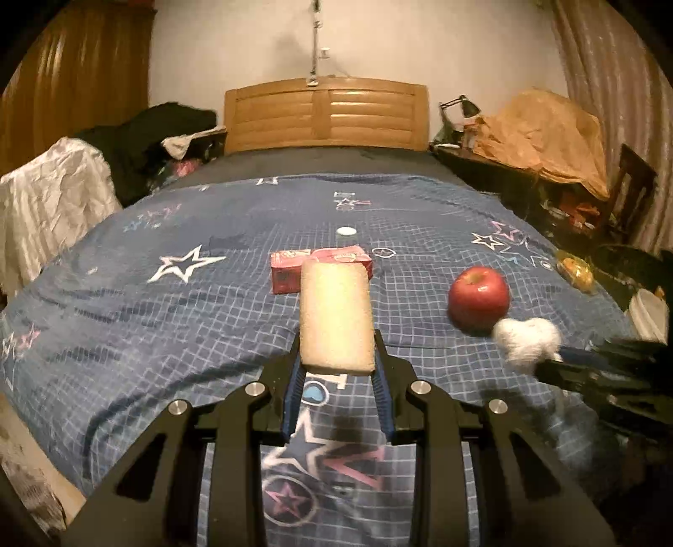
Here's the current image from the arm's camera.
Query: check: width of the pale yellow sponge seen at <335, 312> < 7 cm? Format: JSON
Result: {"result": true}
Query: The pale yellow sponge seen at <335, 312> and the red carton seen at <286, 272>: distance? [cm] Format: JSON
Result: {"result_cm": 21.4}
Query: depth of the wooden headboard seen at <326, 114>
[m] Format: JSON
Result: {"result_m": 1.559}
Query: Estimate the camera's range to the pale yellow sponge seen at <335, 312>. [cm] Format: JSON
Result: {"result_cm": 11.2}
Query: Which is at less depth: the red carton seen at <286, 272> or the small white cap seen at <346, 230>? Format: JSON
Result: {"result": "red carton"}
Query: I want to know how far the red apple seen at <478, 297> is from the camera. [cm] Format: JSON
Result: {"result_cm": 25.3}
